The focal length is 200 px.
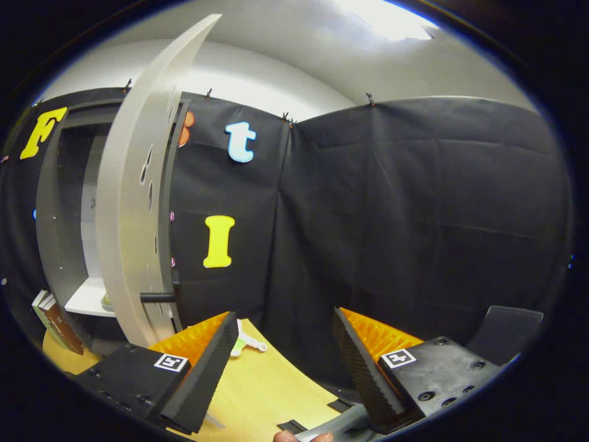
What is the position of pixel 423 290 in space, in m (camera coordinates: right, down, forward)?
(0.509, 0.300, 0.626)

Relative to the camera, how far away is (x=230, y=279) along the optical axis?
3.459 ft

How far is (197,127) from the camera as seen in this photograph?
2.847ft

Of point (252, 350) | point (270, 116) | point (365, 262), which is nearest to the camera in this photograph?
point (252, 350)

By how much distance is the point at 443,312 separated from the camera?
0.552 m

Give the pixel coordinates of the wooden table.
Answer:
(262, 387)

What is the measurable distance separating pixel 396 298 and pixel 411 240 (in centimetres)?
27.8

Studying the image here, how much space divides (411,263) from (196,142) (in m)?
1.176

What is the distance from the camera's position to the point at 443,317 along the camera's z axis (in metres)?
0.546

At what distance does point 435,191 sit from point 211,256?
1.098m

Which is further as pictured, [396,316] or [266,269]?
[266,269]

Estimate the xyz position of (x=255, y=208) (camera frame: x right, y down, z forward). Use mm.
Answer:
(-222, -84, 1136)

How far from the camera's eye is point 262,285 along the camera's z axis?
46.57 inches

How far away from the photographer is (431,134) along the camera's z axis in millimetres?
625

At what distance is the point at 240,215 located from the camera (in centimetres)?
108.0

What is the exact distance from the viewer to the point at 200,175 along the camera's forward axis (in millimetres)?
915

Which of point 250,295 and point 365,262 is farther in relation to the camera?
point 250,295

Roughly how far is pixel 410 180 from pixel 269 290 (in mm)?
1053
